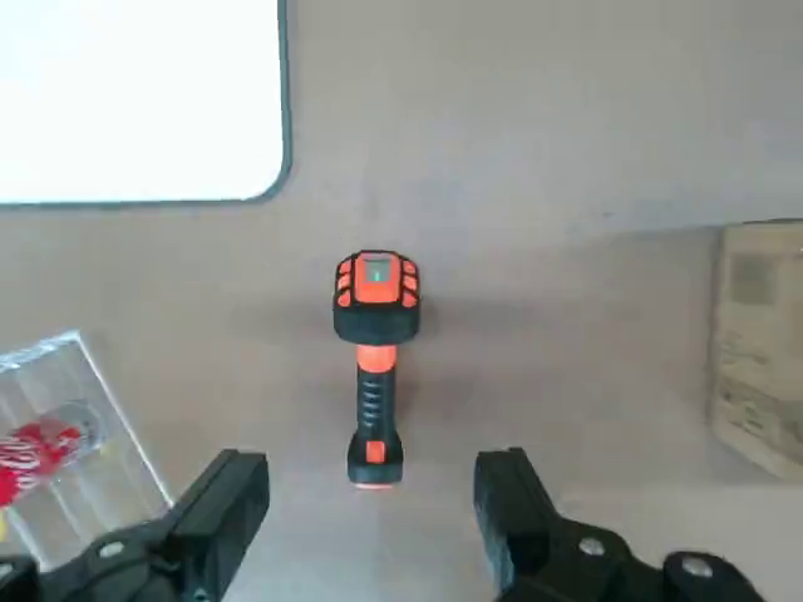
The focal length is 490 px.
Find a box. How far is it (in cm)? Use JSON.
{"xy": [757, 394], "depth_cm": 39.1}
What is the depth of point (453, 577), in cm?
49.5
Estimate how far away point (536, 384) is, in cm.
46.3
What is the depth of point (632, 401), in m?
0.46
